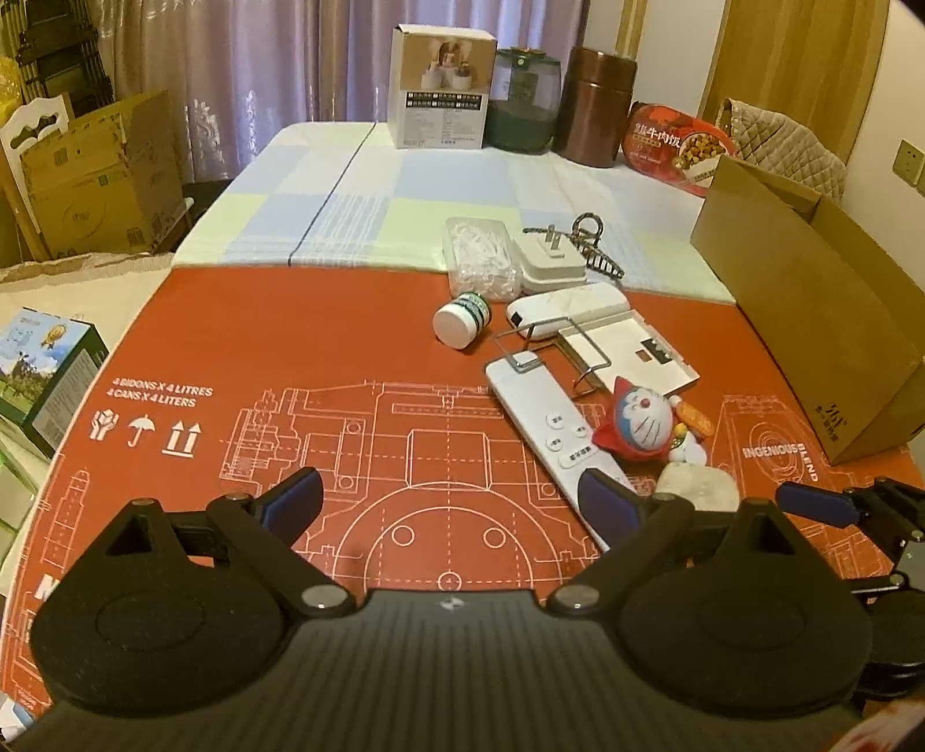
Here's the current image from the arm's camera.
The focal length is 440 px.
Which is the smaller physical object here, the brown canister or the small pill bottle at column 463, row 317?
the small pill bottle
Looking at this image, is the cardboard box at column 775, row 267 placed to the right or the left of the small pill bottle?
right
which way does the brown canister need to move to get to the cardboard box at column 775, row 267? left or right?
right
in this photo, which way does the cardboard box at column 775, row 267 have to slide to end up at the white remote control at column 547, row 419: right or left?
left
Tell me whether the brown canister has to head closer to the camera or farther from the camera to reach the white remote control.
closer
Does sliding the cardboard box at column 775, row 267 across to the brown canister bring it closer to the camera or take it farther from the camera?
farther
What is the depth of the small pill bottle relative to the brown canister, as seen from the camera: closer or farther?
closer
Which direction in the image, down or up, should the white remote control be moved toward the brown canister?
up
